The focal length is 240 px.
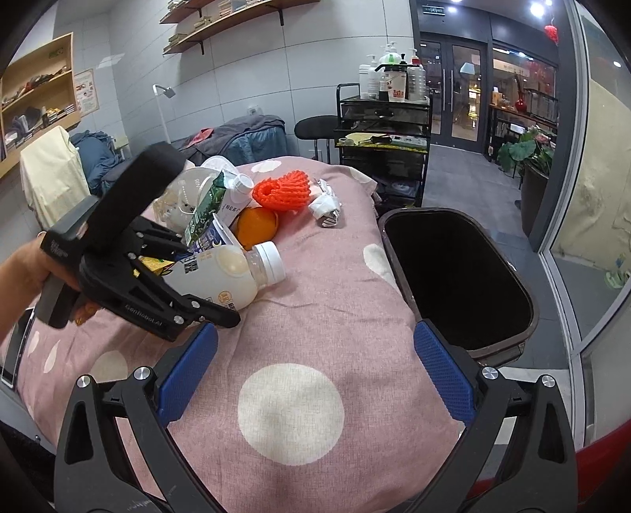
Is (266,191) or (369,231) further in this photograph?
(266,191)

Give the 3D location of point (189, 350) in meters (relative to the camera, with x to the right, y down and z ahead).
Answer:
(-0.052, 0.039, 0.084)

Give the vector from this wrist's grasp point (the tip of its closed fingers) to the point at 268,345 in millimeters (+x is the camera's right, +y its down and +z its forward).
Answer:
(-37, 31, 42)

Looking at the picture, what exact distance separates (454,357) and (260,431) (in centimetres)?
11.9

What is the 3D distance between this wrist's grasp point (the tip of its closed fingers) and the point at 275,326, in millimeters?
71

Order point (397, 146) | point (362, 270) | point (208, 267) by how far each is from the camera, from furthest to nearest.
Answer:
point (397, 146) > point (362, 270) > point (208, 267)

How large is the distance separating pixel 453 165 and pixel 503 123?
1.439 m

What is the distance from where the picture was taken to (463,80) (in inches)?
105.40

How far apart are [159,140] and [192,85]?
802 mm

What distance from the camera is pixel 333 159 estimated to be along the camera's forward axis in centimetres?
126.2

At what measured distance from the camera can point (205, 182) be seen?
12.30 inches

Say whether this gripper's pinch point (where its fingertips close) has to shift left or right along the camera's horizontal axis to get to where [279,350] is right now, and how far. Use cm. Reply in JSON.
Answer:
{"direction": "left", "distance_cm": 2.8}

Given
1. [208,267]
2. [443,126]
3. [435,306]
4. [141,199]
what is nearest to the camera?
[141,199]

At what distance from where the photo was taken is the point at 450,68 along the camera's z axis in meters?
2.643

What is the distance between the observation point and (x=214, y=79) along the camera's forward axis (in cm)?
130.4

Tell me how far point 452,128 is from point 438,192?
2284mm

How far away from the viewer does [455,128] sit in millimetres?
3303

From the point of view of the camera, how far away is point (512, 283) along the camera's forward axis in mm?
285

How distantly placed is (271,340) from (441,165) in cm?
340.4

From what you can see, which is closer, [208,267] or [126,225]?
[126,225]

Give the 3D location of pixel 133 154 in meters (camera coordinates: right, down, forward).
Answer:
(-2.255, -1.238, 2.166)

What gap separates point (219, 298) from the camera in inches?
7.43

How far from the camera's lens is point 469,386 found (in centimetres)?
6.1

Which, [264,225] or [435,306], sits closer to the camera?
[264,225]

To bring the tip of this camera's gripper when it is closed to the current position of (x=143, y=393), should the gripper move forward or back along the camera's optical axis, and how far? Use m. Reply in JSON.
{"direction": "back", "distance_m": 0.075}

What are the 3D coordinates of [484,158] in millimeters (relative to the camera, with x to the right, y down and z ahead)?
(2810, -1618, 3114)

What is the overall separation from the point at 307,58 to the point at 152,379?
5.031 ft
